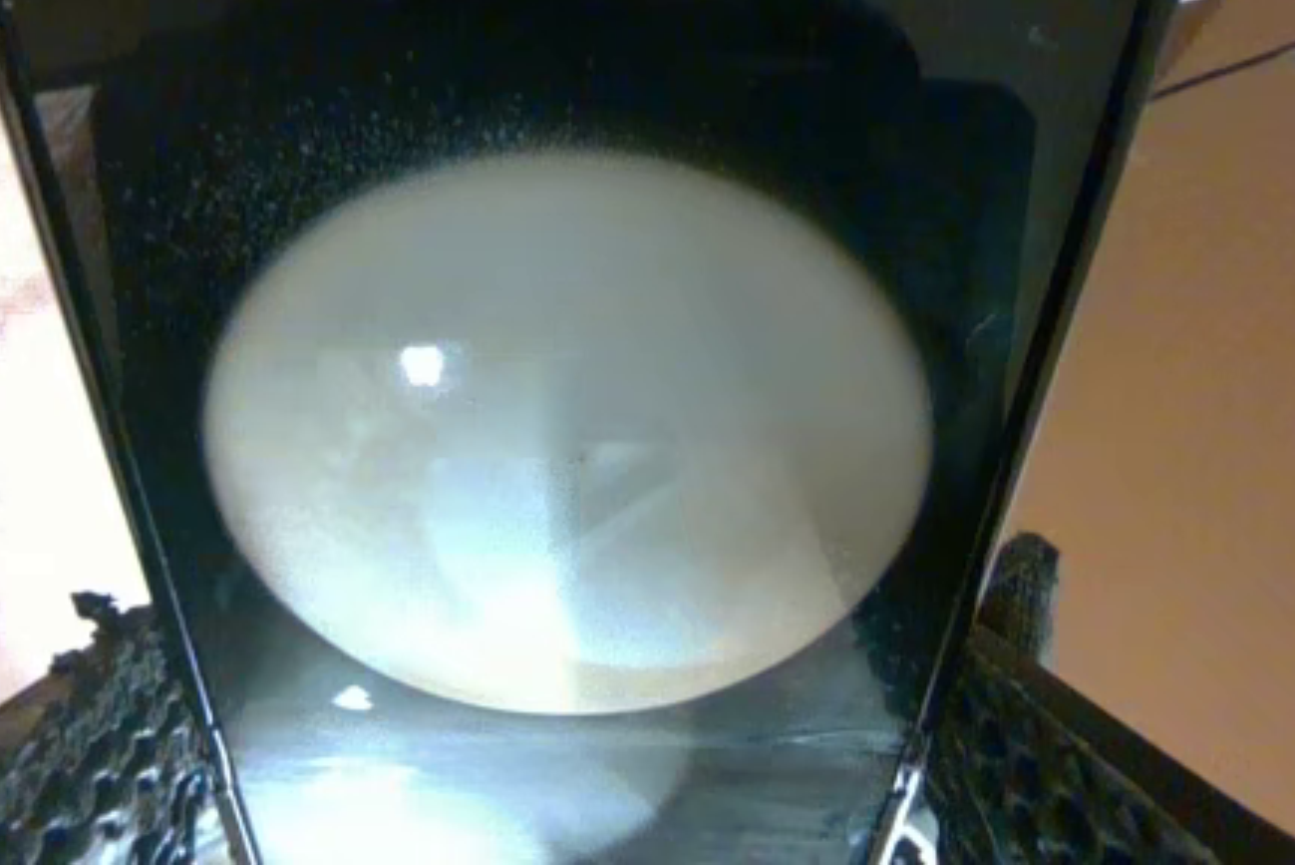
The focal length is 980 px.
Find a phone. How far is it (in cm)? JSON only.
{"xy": [569, 118], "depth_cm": 6.5}
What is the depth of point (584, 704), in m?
0.091
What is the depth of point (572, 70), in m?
0.063
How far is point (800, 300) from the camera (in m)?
0.071
